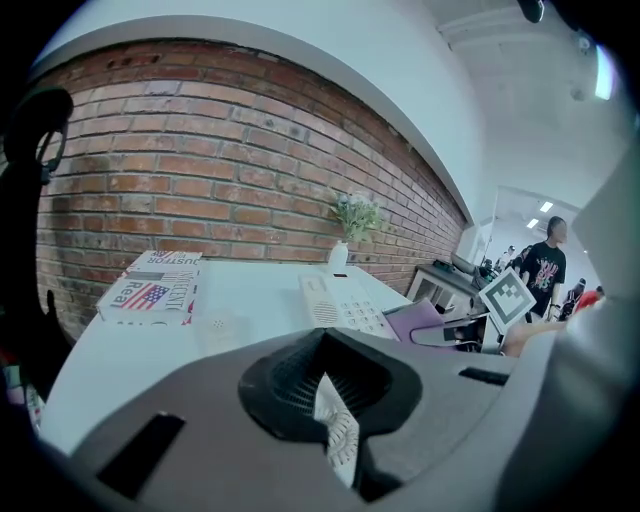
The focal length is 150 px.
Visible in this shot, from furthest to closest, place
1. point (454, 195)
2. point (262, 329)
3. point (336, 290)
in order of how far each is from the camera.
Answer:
point (454, 195)
point (336, 290)
point (262, 329)

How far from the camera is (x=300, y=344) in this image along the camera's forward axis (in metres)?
0.084

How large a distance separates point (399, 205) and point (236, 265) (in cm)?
83.5

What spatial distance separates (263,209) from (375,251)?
1.966 ft

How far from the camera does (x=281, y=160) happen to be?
421mm

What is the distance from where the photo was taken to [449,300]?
186.8 cm

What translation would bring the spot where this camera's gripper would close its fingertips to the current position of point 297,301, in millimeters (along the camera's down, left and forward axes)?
(59, 67, 242)

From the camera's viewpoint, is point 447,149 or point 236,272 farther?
point 447,149

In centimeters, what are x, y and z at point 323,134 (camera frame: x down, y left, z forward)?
(-42.4, -0.6, 44.7)

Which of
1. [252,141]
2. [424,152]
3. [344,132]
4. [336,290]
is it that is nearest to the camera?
[336,290]

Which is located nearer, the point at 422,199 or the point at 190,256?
the point at 190,256

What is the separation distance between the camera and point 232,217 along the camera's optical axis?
411mm

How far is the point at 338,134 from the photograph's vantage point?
18.53 inches

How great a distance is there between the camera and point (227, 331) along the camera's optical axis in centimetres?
21.0

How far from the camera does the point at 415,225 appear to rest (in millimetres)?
925

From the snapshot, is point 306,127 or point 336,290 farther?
point 306,127

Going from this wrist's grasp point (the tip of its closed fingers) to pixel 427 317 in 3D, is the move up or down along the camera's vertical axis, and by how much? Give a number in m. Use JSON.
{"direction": "down", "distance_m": 0.052}

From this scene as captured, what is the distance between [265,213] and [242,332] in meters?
0.358

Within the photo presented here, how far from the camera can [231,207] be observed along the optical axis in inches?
15.75

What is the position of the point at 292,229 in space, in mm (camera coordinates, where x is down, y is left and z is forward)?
(-91, 104, 523)

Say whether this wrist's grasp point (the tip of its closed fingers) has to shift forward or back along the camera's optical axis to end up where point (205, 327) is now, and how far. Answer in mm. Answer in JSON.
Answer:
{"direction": "forward", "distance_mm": 91}

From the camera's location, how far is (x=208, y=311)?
236mm

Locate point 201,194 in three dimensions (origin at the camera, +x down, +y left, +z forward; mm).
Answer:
(-172, 341, 344)

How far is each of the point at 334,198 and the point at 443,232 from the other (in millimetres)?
1352

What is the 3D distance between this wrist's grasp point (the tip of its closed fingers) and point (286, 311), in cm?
22.4

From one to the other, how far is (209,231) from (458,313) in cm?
341.4

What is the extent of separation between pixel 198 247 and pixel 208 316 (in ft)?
0.888
